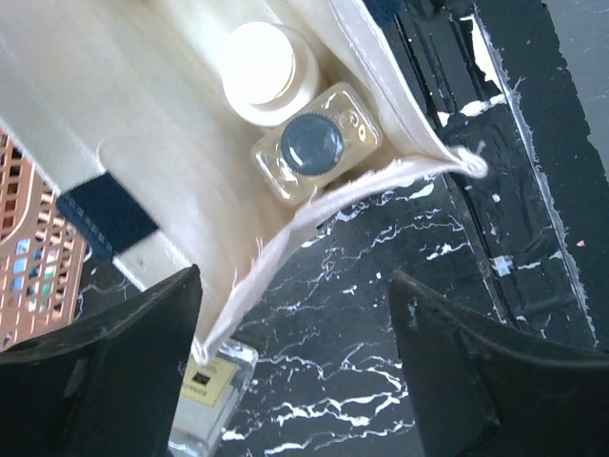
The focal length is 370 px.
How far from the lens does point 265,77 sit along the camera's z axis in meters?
0.228

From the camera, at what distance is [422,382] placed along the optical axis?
0.354ft

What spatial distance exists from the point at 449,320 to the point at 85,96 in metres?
0.206

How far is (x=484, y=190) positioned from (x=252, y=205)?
9.49 inches

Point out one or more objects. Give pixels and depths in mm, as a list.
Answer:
- dark cap [314, 143]: 207 mm
- white cap [259, 67]: 226 mm

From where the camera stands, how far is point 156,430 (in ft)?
0.346

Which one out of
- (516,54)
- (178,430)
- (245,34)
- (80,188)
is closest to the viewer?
(80,188)

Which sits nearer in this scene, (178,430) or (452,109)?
(178,430)

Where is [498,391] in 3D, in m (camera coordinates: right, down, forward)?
(0.037, 0.029, 0.068)

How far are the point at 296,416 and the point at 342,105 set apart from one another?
14.70 inches

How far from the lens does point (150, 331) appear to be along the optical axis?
10.1 centimetres

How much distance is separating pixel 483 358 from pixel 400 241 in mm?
322

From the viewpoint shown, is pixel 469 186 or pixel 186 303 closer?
pixel 186 303

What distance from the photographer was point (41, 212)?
0.376 metres

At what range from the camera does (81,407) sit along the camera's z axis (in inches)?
2.73

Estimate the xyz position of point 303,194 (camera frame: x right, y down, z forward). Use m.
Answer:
(0.003, -0.023, 0.233)

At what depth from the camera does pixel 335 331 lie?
16.41 inches

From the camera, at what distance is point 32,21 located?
0.634 feet
